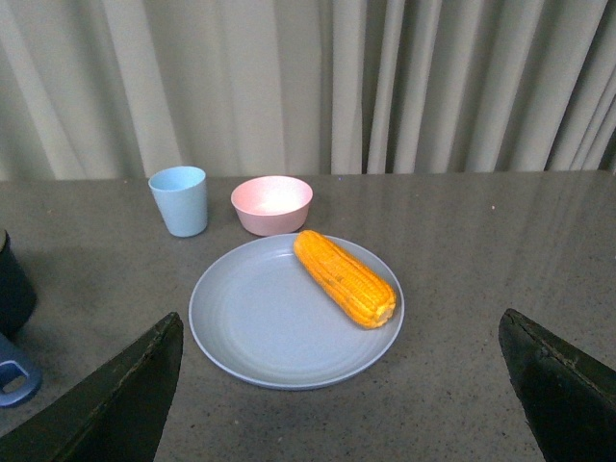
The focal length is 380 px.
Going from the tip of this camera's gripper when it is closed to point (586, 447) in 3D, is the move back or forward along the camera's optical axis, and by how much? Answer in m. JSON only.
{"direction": "back", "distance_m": 0.027}

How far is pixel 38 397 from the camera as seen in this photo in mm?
340

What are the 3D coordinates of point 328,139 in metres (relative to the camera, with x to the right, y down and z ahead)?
(0.038, -0.181, 0.719)

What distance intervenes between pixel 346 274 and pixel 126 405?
13.48 inches

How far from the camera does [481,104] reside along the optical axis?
0.69 meters

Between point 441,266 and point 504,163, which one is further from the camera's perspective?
point 504,163

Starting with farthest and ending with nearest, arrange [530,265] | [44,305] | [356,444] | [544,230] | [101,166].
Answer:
[101,166], [544,230], [530,265], [44,305], [356,444]

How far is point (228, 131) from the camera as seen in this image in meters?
0.70

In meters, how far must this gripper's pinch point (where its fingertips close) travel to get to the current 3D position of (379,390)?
0.28

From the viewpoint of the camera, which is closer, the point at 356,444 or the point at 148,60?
the point at 356,444

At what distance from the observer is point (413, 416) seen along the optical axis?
323mm

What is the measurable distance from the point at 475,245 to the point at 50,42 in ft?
2.31

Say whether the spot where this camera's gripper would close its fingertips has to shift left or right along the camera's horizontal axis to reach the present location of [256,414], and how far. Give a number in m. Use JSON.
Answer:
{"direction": "left", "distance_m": 0.052}

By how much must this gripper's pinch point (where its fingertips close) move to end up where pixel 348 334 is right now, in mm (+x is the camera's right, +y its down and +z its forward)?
(34, 79, 292)

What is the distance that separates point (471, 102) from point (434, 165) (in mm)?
128

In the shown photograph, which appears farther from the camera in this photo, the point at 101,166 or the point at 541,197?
the point at 101,166

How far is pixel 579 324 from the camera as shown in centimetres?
40.9

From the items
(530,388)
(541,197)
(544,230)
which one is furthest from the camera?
(541,197)

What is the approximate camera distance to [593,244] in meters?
0.54

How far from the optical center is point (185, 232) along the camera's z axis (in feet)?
1.81

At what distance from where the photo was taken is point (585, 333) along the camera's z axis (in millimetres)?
399

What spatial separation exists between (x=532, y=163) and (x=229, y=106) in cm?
57.3

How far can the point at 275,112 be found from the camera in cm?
65.3

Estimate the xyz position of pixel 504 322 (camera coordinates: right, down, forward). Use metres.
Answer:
(0.051, 0.023, 0.098)

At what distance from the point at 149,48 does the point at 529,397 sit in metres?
0.67

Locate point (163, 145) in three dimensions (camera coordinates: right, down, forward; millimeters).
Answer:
(-259, -160, 682)

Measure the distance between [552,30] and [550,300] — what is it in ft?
1.48
